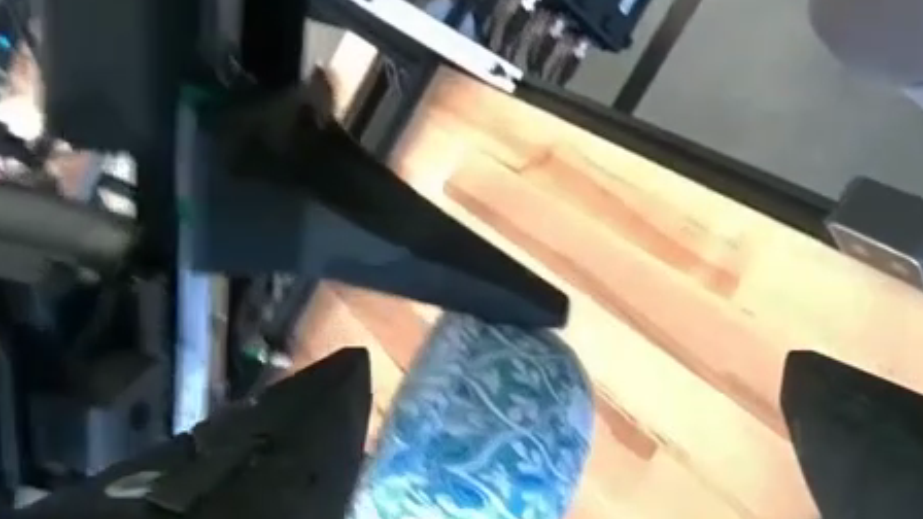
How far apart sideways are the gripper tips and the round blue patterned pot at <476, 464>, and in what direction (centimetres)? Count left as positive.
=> +2.0
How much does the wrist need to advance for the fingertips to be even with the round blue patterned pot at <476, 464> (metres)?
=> 0.006
